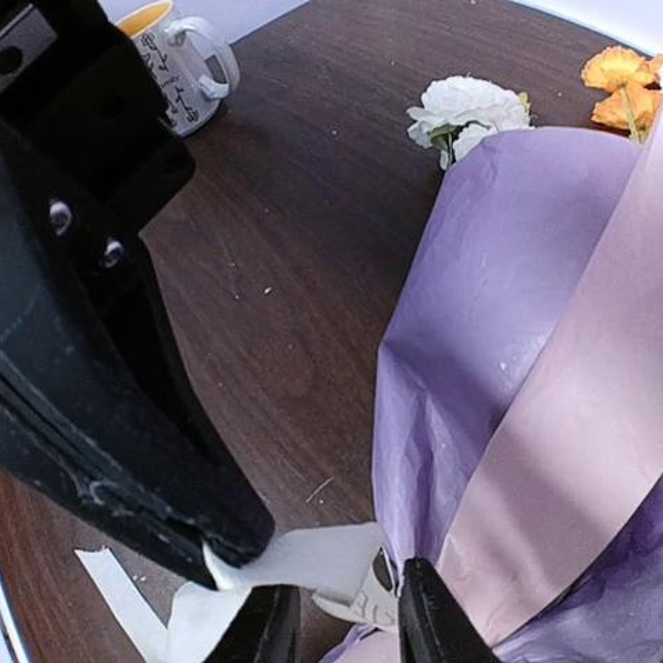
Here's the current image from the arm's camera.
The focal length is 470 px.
Which side edge of the image is the mug near [183, 75] close to, left or right?
left

If the gripper and the mug near [183, 75] were listed in the camera's left-to-right order, would the mug near [183, 75] come first?
yes

